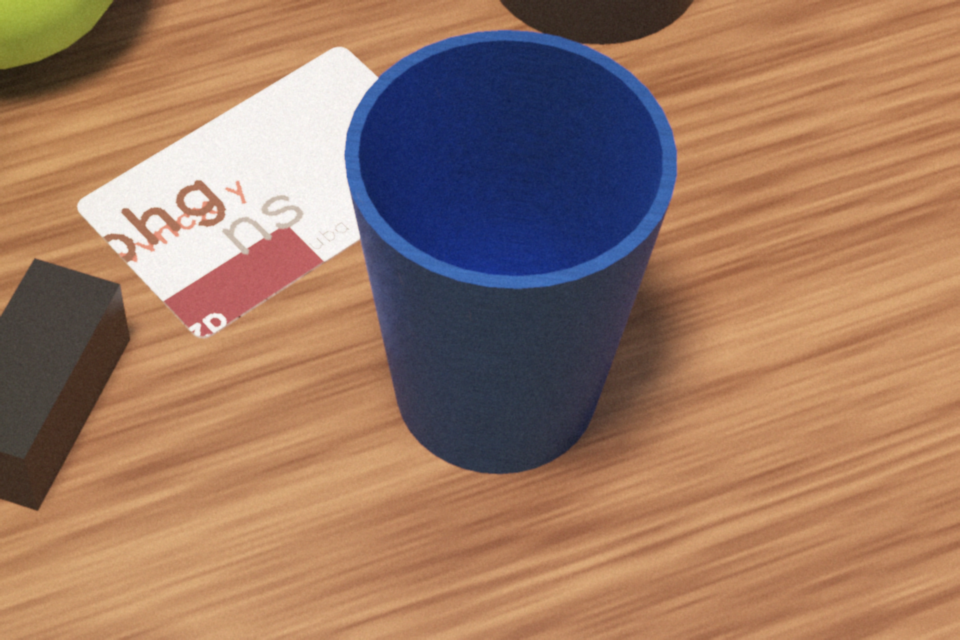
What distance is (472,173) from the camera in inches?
19.49

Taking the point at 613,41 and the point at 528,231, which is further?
the point at 613,41

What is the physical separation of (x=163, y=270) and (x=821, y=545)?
17.3 centimetres

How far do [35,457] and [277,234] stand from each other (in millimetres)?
92

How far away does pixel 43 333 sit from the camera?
19.62 inches

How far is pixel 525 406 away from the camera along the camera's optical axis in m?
0.476

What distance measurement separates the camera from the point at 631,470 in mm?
508

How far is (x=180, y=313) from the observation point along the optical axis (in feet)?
1.737

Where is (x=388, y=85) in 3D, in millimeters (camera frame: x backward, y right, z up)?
(-459, -19, 49)

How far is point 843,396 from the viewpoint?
52.2 cm

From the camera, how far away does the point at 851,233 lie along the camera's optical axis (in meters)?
0.551

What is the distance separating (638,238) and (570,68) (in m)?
0.051

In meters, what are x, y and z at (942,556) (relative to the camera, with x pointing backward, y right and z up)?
(-0.498, 0.105, -0.054)

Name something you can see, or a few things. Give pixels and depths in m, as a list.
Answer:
- block (53, 371): 0.493 m
- card (241, 198): 0.551 m

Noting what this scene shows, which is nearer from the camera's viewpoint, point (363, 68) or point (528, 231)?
point (528, 231)

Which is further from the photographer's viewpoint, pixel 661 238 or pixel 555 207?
pixel 661 238

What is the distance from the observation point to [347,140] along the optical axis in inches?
17.71

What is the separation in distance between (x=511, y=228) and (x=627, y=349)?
44 millimetres
